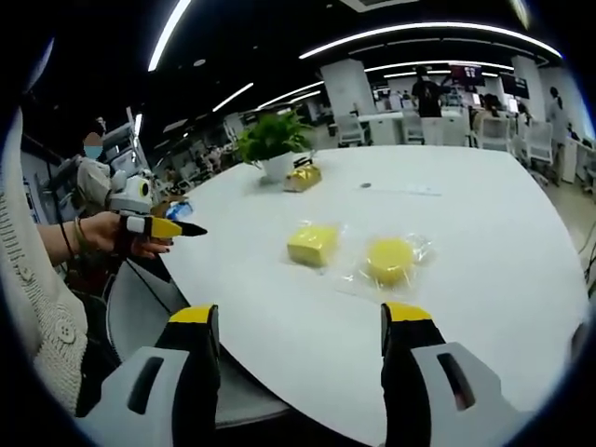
<question>Tell me how wide the yellow silicone block at pixel [311, 247] is.
Options: 21 cm | 4 cm | 10 cm</question>
<answer>10 cm</answer>
